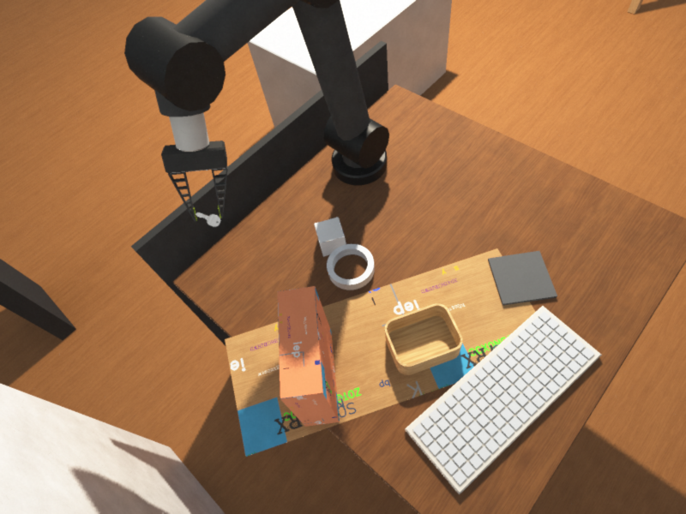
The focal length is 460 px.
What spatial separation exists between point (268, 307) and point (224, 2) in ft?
1.853

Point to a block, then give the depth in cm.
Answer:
(329, 235), 97.8 cm

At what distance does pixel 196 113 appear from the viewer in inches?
28.43

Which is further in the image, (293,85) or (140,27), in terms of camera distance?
(293,85)

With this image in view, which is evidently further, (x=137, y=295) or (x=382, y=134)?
(x=137, y=295)

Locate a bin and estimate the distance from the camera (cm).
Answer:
[423, 338], 88.8 cm

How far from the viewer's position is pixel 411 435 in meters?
0.790

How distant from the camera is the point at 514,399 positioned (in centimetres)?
80.0

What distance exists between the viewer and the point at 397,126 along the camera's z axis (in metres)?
1.201

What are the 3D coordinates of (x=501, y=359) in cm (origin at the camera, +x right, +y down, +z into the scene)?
(29.1, 18.8, 83.9)

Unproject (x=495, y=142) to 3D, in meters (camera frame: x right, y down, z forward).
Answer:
(0.377, -0.284, 1.133)

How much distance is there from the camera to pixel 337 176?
3.673 feet

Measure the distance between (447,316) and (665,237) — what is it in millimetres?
497

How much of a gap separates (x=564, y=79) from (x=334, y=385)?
76.67 inches

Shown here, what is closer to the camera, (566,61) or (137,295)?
(137,295)

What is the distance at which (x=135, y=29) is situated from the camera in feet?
2.238

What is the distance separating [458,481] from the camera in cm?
74.3

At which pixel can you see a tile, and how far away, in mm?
(521,277), 926 mm

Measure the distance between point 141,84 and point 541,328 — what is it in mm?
2414

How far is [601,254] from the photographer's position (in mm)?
941
